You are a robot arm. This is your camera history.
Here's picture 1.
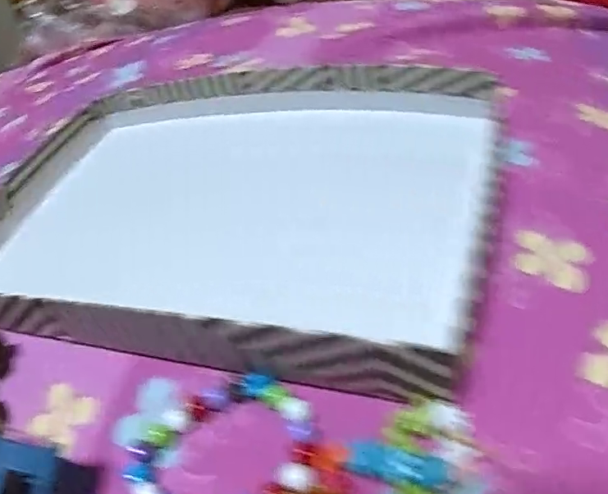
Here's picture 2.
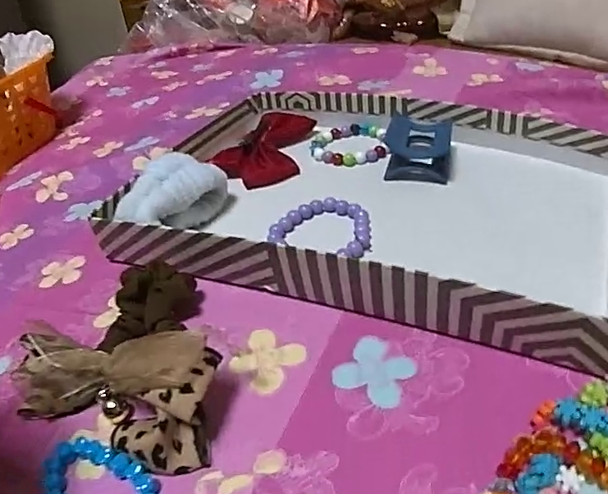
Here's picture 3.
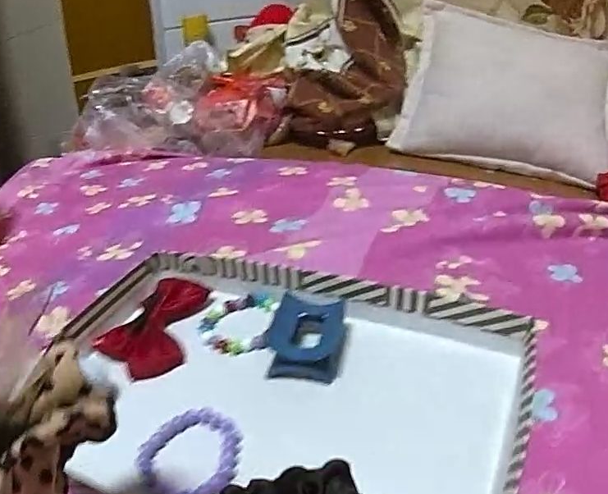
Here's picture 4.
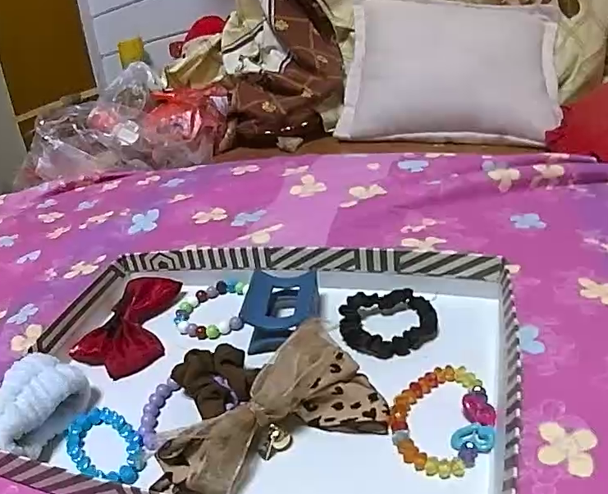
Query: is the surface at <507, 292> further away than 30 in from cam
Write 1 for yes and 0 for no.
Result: 0
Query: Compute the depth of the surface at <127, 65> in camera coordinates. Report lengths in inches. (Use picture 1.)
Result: It's 24.1 in away.
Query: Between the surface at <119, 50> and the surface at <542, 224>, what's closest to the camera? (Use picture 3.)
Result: The surface at <542, 224>.
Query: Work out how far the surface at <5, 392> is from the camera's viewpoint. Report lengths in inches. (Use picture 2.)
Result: Looks like 9.9 in.
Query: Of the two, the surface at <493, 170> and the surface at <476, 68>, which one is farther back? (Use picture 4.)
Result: Farther: the surface at <476, 68>
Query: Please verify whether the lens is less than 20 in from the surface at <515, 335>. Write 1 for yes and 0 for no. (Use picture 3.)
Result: 1
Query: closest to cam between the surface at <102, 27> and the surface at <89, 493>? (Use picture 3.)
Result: The surface at <89, 493> is the nearer one.
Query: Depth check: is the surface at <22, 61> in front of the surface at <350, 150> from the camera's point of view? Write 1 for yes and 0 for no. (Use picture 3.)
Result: 0
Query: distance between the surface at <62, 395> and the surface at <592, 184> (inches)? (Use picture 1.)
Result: My estimate is 11.8 in.
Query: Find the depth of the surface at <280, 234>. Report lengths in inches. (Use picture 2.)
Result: Close to 12.4 in.
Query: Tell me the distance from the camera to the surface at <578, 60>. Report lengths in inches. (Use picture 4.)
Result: About 33.7 in from the camera.
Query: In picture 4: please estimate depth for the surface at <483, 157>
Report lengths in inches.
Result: It's about 24.4 in away.
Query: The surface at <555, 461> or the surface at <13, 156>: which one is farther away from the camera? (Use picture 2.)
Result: Farther: the surface at <13, 156>
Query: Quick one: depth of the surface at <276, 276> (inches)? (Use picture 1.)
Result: Depth: 9.3 in.
